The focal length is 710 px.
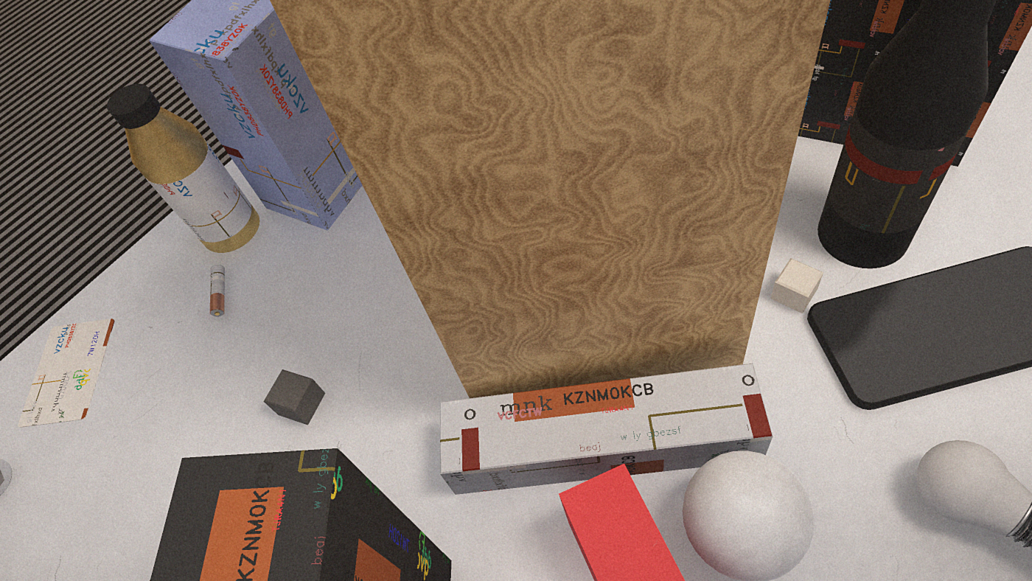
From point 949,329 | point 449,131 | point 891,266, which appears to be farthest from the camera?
point 891,266

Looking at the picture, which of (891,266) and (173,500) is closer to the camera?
(173,500)

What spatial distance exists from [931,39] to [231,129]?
1.444 feet

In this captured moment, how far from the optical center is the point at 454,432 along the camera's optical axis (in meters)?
0.425

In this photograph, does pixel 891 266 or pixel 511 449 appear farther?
pixel 891 266

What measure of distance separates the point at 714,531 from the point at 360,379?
26.0 centimetres

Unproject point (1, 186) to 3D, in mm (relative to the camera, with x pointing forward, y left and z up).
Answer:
(1865, 1344, 273)

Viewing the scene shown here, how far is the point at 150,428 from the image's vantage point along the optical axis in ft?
1.662

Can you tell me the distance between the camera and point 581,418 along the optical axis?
1.368ft

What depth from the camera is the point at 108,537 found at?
46.6 centimetres

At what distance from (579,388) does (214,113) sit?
32.1 centimetres

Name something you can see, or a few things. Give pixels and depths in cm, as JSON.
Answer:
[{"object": "block", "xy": [295, 397], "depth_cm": 47.3}, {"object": "cube", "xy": [796, 285], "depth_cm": 46.3}]

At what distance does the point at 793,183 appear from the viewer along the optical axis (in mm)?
536

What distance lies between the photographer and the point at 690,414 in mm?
408

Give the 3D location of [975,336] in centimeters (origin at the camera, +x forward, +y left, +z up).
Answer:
(44.1, -28.4, -2.8)

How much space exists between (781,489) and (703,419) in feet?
0.202

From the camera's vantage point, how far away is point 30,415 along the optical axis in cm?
52.8

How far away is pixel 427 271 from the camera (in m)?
0.330
